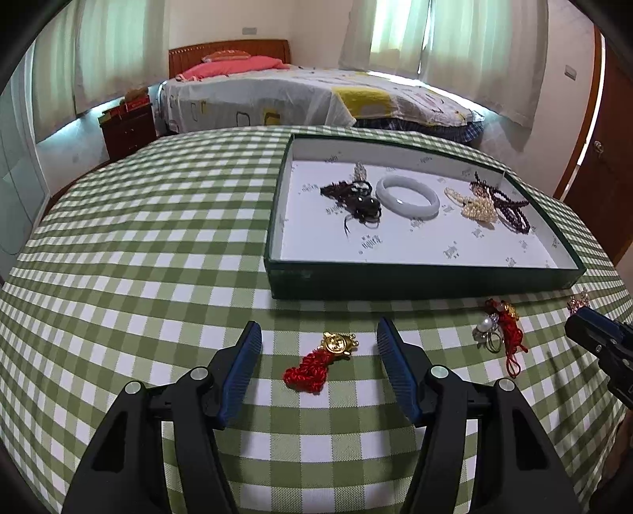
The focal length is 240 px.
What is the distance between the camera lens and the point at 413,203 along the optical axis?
23.3 cm

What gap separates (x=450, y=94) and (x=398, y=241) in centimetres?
178.6

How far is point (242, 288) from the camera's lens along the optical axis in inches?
5.91

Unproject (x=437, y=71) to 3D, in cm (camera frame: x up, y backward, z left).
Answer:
(136.2, -115.0, -82.9)

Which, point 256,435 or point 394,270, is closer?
point 256,435

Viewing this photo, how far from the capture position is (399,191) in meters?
0.25

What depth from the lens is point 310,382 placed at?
10.9cm

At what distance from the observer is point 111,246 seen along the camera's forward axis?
0.17m

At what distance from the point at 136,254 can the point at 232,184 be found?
0.407ft

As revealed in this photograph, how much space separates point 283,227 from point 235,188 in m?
0.09

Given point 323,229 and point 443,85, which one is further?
point 443,85

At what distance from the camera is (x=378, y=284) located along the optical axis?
0.14m

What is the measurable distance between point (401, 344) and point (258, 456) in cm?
8.5

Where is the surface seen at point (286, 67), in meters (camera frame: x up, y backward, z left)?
(1.798, -1.654, 0.306)

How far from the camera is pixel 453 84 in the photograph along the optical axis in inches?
44.07

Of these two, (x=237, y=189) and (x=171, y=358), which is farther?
(x=237, y=189)

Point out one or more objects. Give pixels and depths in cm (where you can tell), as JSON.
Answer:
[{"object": "counter", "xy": [139, 245], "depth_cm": 16.9}, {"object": "small silvery ornament", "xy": [361, 171], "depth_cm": 25.4}, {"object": "dark green tray", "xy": [427, 283], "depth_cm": 13.8}, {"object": "pale bangle", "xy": [408, 197]}]

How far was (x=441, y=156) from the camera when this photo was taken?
27.7cm
